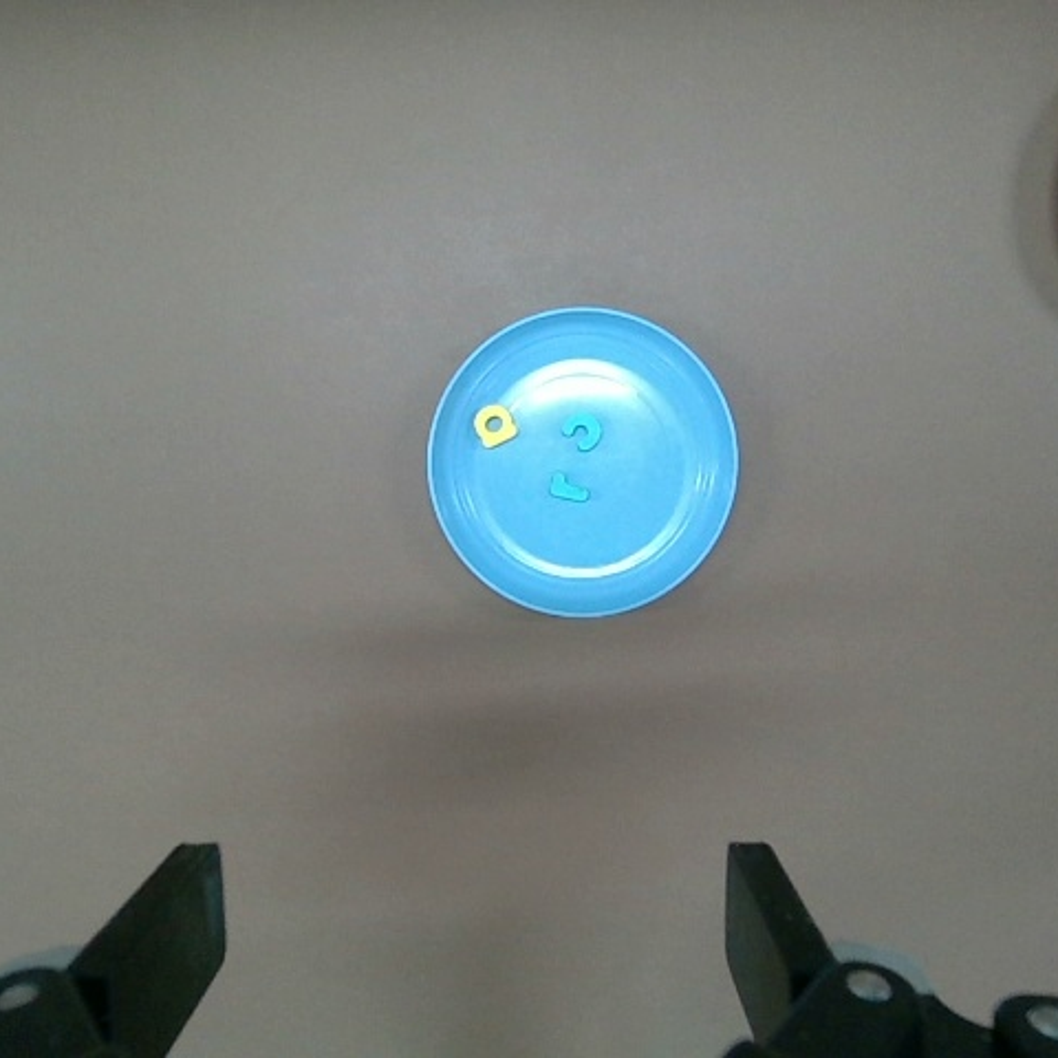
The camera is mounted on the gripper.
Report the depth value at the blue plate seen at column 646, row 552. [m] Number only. 0.567
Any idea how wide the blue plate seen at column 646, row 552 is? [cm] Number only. 19.8
